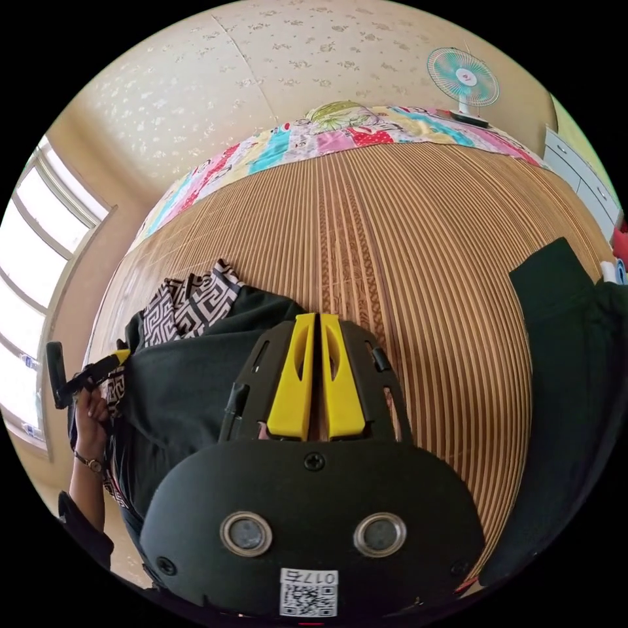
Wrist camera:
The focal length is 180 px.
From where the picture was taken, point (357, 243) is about 8.5 in away.
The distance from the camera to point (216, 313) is 8.8 in.
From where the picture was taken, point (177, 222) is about 18.3 in away.
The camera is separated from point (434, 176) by 9.2 in.
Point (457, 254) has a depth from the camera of 6.7 in.
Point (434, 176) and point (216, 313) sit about 17.3 in from each other.
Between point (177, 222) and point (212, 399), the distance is 24.4 in.
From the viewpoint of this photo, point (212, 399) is 6.8 in away.
